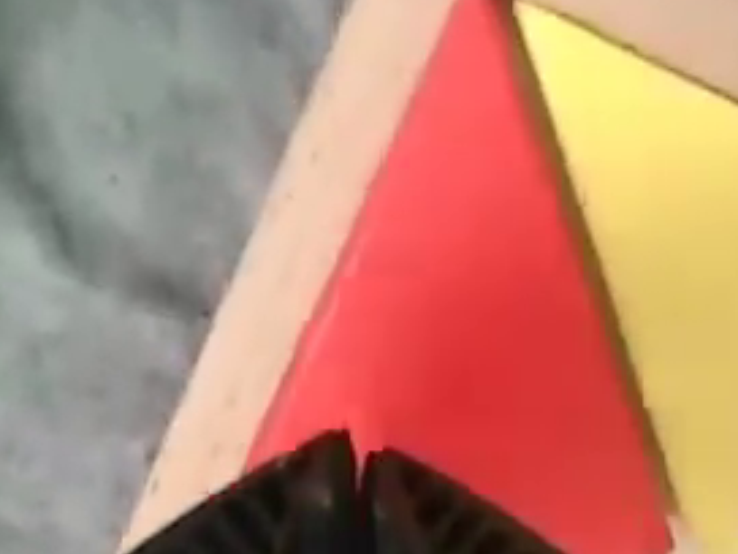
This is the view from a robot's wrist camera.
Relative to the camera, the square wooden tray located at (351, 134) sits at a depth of 5 inches.
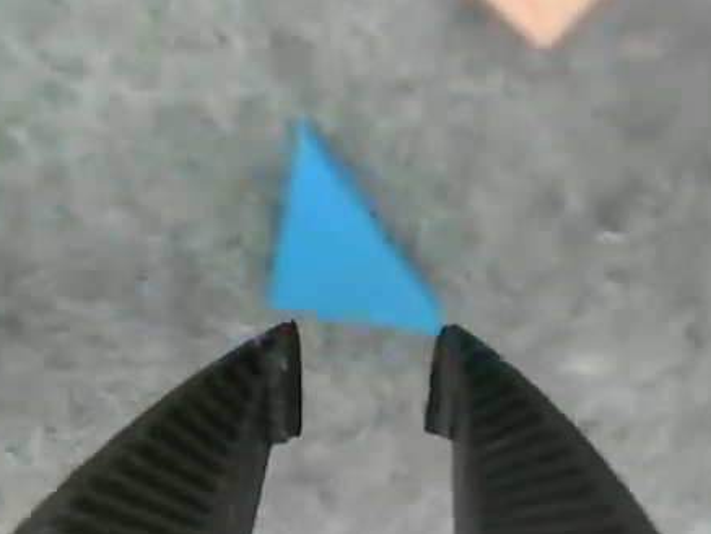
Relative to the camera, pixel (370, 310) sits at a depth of 6 inches.
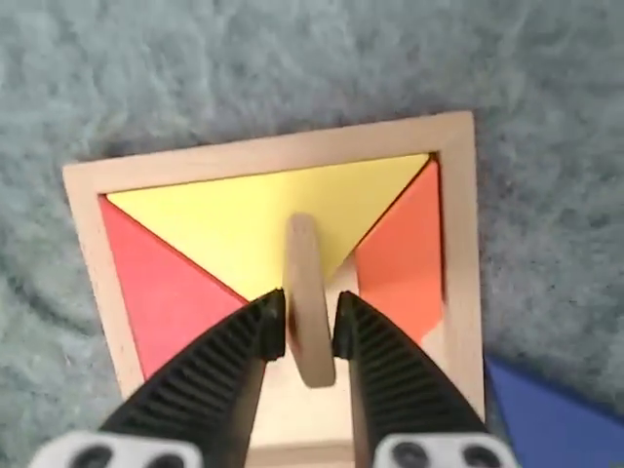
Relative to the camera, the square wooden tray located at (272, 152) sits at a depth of 5 inches.
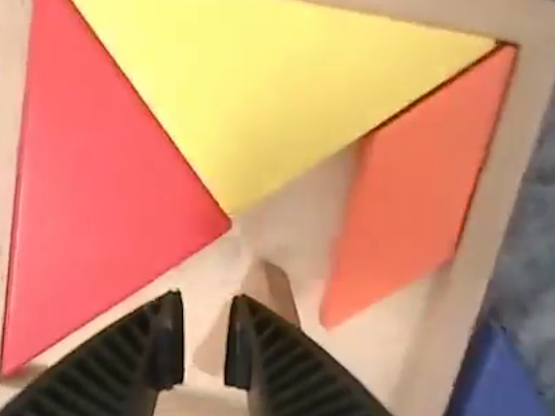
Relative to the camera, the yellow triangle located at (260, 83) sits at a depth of 5 inches.
